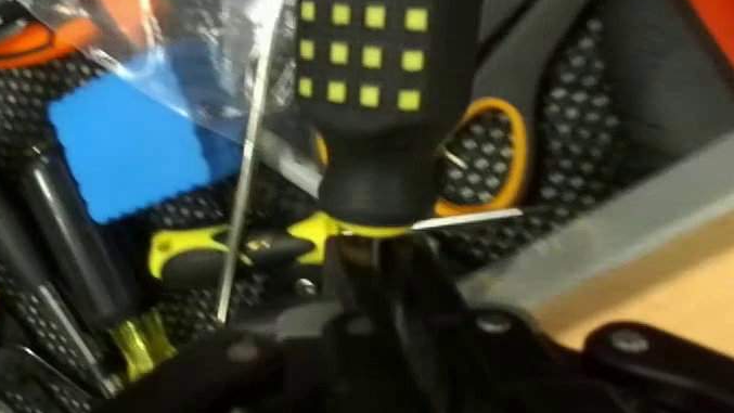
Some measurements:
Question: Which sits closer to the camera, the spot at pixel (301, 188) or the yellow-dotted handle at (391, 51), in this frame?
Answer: I'd say the yellow-dotted handle at (391, 51).

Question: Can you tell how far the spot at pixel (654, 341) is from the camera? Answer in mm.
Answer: Estimated at 126 millimeters.

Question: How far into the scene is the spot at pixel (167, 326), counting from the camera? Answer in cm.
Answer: I'd say 32.4 centimeters.

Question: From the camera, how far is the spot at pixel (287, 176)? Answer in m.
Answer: About 0.295 meters.

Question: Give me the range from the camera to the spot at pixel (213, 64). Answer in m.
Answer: It's roughly 0.289 meters from the lens.

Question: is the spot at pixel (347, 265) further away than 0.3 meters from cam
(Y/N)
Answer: N

